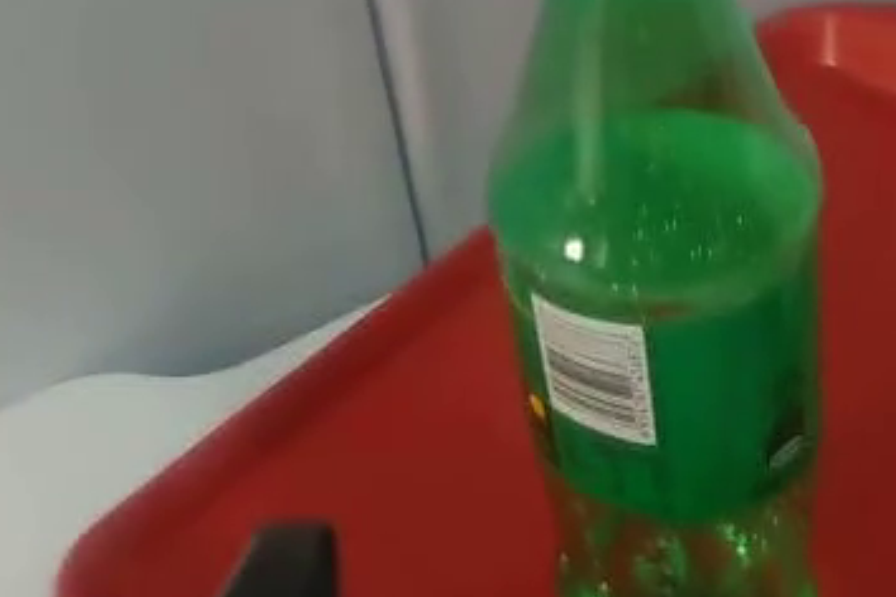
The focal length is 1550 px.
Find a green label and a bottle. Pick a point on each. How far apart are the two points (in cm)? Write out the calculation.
Green label: at (679, 421), depth: about 29.5 cm
Bottle: at (656, 175), depth: about 27.1 cm
Difference across the image: about 4.7 cm
Depth difference = 29.5 - 27.1 = 2.4 cm
Distance = sqrt(difference across the image^2 + depth difference^2) = sqrt(4.7^2 + 2.4^2) = 5.3 cm
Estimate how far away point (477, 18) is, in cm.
50.6
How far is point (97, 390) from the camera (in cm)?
51.0
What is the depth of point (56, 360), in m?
0.511
